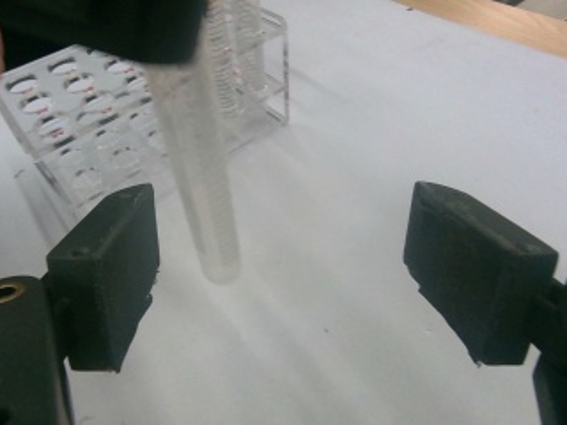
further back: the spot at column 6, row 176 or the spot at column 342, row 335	The spot at column 6, row 176
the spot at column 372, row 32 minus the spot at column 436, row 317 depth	6 in
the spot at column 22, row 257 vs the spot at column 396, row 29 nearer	The spot at column 22, row 257
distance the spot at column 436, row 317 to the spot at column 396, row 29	11 in
